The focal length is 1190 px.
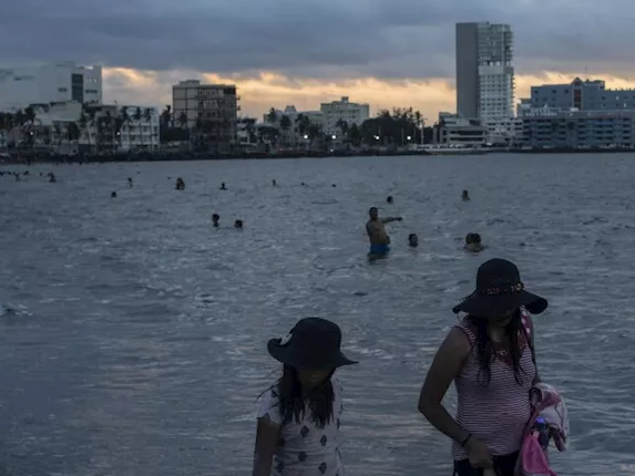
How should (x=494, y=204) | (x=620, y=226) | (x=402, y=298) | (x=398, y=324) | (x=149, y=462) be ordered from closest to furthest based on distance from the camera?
1. (x=149, y=462)
2. (x=398, y=324)
3. (x=402, y=298)
4. (x=620, y=226)
5. (x=494, y=204)

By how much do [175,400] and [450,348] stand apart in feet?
23.8

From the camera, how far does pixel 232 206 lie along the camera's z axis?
66.2 m

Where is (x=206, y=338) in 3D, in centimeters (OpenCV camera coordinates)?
(-150, 138, 1664)

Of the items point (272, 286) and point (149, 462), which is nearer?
point (149, 462)

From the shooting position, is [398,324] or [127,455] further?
[398,324]

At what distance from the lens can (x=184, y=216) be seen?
180 ft

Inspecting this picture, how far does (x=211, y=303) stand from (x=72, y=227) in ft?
87.7

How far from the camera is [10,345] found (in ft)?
52.3

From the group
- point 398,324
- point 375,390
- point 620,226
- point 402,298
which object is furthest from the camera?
point 620,226

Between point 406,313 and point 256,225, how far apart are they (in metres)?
29.6

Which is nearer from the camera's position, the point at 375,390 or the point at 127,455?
the point at 127,455

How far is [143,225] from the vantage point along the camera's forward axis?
158 feet

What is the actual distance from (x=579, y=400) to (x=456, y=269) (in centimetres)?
1594

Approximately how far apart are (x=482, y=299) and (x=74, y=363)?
392 inches

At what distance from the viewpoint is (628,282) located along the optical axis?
24927 millimetres

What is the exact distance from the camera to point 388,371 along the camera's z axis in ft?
45.3

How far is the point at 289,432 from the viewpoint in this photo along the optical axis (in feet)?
16.8

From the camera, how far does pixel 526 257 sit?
33.1m

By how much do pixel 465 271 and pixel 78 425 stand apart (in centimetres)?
1731

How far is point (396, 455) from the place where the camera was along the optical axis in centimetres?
965

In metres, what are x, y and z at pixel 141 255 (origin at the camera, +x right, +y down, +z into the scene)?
(-4.69, 0.48, 33.01)

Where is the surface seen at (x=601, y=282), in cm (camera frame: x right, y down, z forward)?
(602, 95, 2493)
